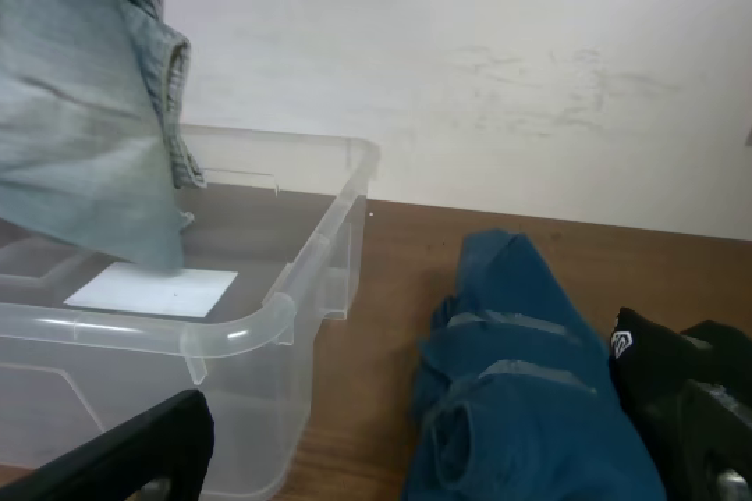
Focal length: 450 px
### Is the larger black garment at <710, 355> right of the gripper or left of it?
right

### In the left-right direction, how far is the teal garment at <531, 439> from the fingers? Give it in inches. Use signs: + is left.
-1.8

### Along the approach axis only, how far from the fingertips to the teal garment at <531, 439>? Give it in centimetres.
7.5

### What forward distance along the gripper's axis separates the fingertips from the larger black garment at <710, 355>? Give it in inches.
7.0

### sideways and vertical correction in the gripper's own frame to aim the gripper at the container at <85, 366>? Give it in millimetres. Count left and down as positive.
151, 59

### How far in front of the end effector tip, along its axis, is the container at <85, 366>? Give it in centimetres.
8.6

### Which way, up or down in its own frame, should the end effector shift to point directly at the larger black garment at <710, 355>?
down

